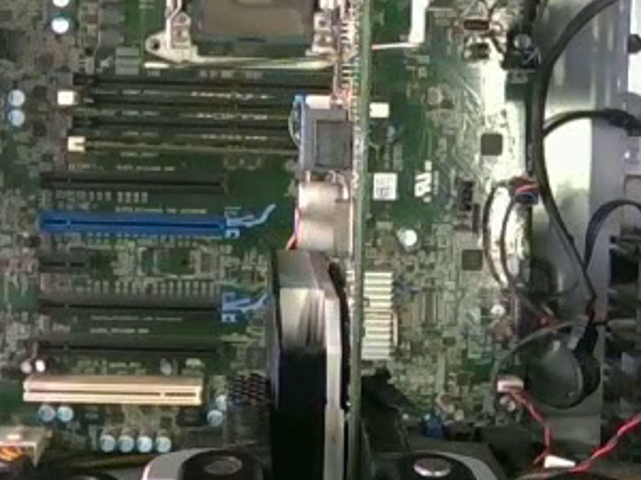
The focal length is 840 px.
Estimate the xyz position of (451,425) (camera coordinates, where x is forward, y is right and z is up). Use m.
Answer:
(0.433, 0.064, -0.091)

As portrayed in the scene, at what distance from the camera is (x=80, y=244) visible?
0.411 m

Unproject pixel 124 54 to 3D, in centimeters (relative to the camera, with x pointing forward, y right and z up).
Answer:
(39.8, -9.5, 9.0)

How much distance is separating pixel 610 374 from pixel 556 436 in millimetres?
53

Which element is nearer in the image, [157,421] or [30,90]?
[30,90]

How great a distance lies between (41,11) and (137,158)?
0.281 feet

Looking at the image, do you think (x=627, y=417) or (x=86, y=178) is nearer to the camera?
(x=627, y=417)

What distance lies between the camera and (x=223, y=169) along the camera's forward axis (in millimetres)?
411

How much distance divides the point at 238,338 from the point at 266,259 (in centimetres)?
4.2

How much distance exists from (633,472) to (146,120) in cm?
26.4

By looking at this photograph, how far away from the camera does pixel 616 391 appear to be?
1.266 feet

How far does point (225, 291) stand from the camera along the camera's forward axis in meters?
0.420

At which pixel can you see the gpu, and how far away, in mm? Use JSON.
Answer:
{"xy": [323, 436], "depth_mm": 135}

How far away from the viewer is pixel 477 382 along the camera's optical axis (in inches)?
17.25

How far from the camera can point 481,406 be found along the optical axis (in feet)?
1.441

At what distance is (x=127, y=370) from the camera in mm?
421

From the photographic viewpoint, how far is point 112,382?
41.3 centimetres

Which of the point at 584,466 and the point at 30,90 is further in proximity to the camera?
the point at 30,90
